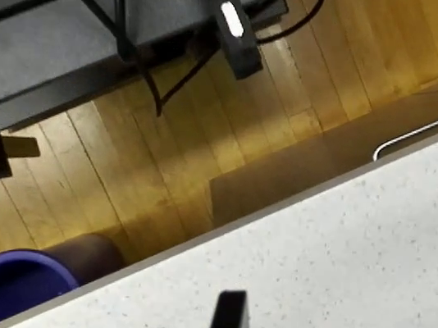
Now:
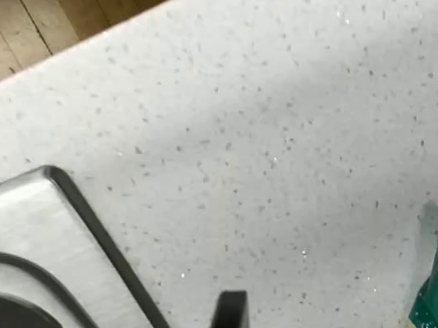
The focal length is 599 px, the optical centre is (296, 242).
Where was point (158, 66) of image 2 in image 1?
[240, 264]
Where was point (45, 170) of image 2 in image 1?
out of view
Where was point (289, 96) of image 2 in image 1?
[327, 283]
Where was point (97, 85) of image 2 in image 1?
[198, 276]
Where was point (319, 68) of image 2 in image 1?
[348, 265]
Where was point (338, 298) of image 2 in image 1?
out of view
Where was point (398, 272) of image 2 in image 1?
out of view
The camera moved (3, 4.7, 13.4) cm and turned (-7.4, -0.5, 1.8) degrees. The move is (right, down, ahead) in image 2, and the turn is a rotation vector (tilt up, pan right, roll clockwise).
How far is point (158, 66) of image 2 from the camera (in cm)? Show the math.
Same point in image 1: (240, 264)
Lens distortion: small
Without the rotation = (240, 264) rotated by (7.4, 0.5, -1.8) degrees = (245, 188)
Disparity in y = 188 - 66 = 122 px
Pixels from centre = 188 - 242 = -54 px
Depth = (focal length * move down - pixels from centre * move ahead) / disparity = (599 * 4.7 - (-54) * 13.4) / 122 = (2815.3 - (-723.6)) / 122 = 3538.9 / 122 = 29.0 cm
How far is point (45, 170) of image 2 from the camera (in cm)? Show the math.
Same point in image 1: out of view, so can't triangulate
Depth: about 29.2 cm
